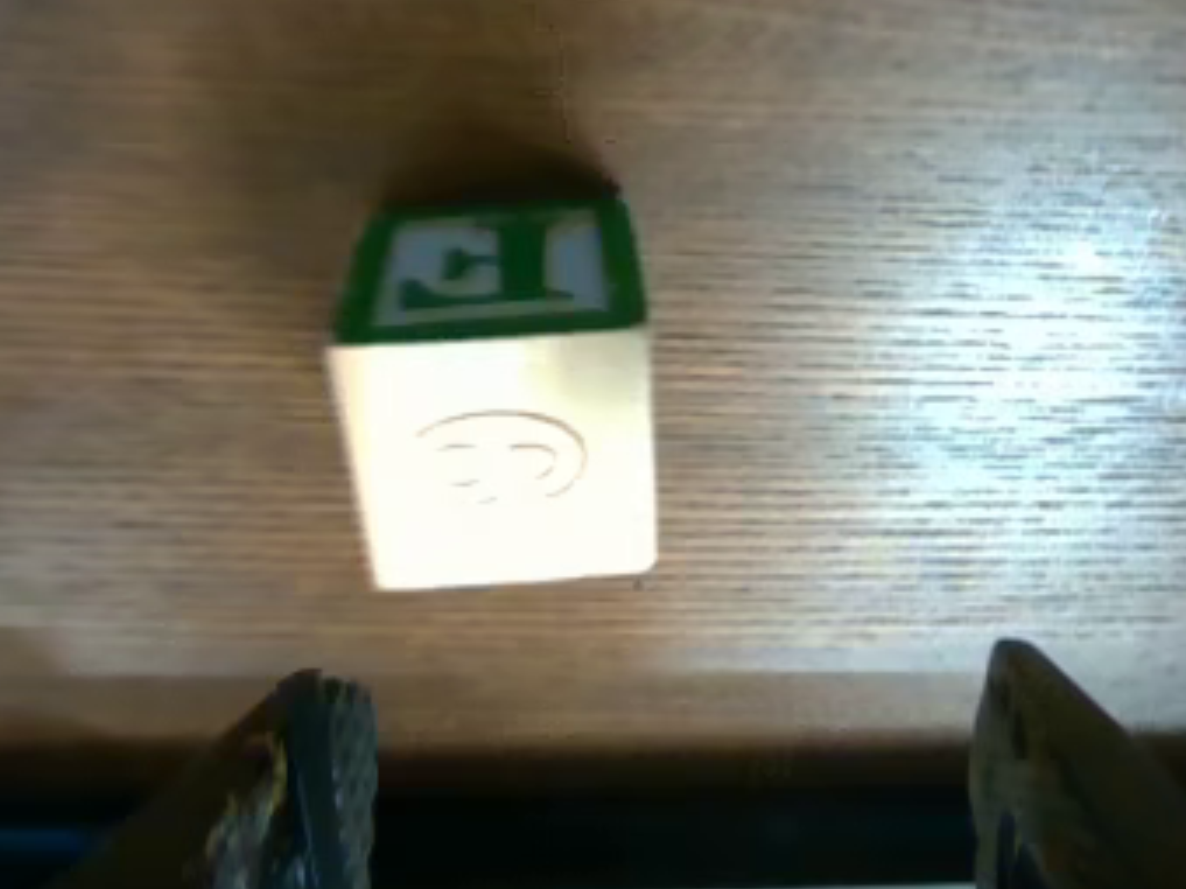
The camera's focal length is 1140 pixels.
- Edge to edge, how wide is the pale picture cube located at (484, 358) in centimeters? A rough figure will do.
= 3
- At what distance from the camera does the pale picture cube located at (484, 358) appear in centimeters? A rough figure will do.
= 11
